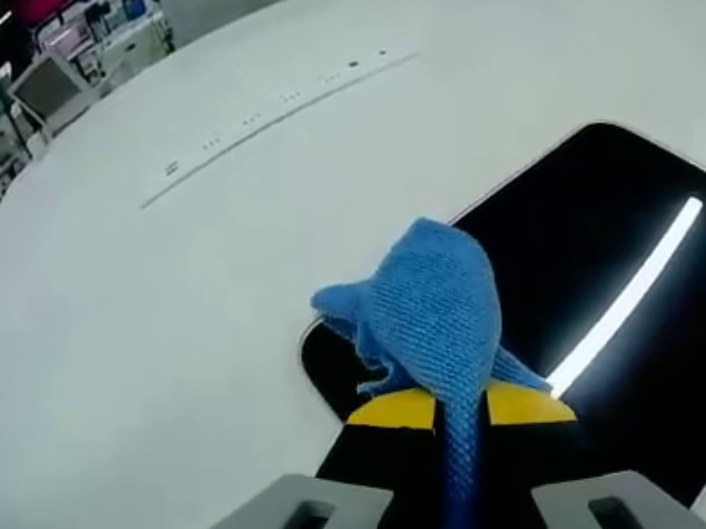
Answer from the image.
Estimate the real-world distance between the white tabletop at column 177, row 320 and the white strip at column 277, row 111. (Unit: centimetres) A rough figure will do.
20

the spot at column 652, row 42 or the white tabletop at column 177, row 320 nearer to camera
white tabletop at column 177, row 320

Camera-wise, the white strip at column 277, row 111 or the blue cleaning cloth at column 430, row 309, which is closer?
blue cleaning cloth

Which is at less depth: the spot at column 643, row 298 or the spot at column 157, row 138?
spot at column 643, row 298

